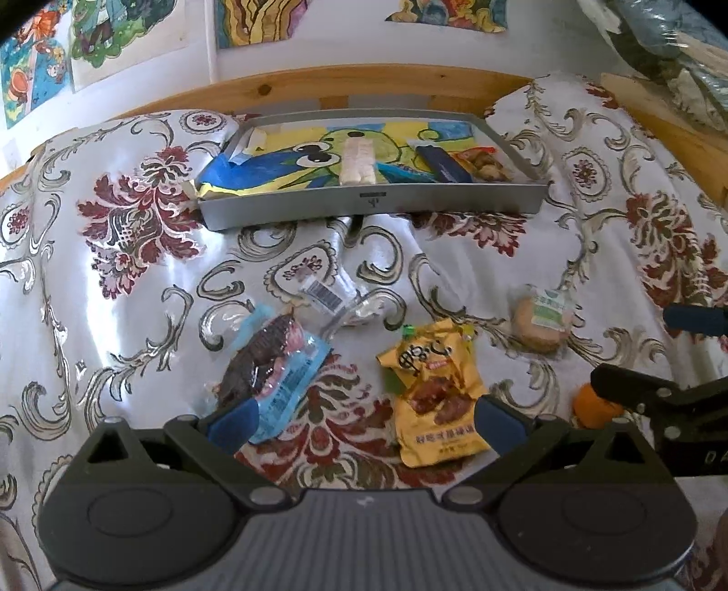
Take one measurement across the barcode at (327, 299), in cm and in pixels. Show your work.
True size ≈ 2.7 cm
Opposite edges: (310, 285), (338, 307)
Size in pixels = sqrt((338 - 310)^2 + (307 - 285)^2) = 36 px
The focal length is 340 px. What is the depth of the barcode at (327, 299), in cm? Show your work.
Distance = focal length * true size / size in pixels = 340 * 2.7 / 36 = 25.5 cm
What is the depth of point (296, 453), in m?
0.202
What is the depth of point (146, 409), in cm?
19.8
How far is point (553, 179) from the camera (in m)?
0.322
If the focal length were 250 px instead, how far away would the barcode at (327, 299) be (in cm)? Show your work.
Distance = focal length * true size / size in pixels = 250 * 2.7 / 36 = 18.8 cm
